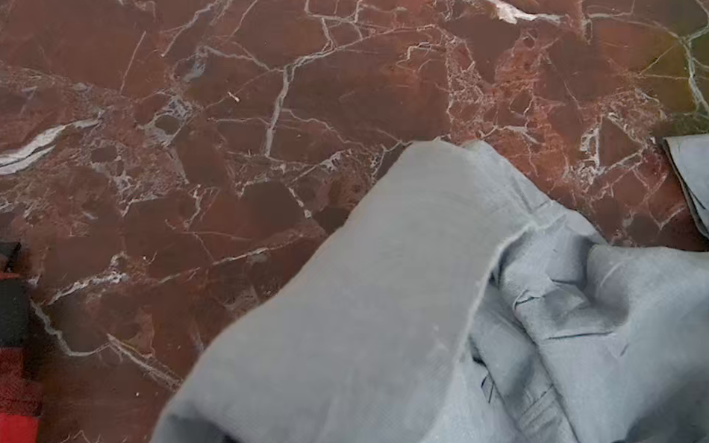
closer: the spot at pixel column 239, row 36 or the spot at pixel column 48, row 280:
The spot at pixel column 48, row 280
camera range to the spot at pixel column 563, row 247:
38.4 centimetres
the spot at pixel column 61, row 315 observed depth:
34.0 centimetres
